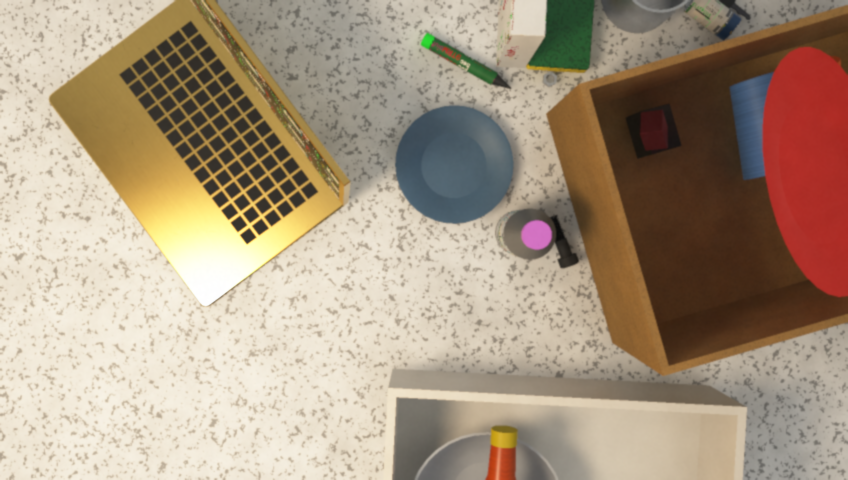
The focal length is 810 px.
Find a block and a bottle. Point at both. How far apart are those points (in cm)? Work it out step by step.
Block: at (653, 130), depth ~ 92.3 cm
Bottle: at (526, 233), depth ~ 84.0 cm
Gap in the image plane ~ 19.4 cm
Depth gap = 92.3 - 84.0 = 8.3 cm
Straight-line distance = sqrt(gap in the image plane**2 + depth gap**2) = sqrt(19.4**2 + 8.3**2) = 21.1 cm
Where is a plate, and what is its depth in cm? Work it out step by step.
Location: (810, 164)
Opposite edges: (805, 47), (805, 274)
Apparent size = 274 - 47 = 227 px
Real size ~ 22.7 cm
Distance = focal length * real size / apparent size = 810 * 22.7 / 227 = 81.0 cm
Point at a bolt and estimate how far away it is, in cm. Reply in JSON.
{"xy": [563, 246], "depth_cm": 100.1}
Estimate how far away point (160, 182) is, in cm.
100.8
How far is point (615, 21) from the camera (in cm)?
100.2
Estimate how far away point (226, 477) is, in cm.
102.8
